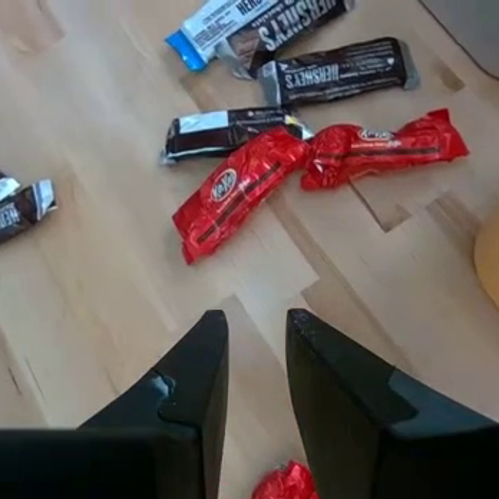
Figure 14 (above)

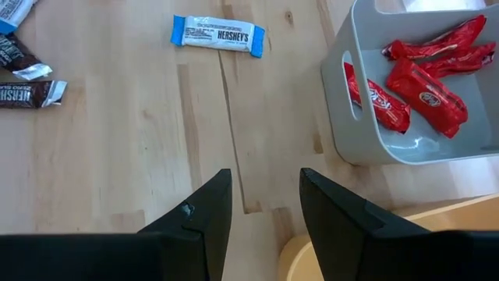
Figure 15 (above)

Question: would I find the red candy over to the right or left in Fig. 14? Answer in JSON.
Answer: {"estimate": "right"}

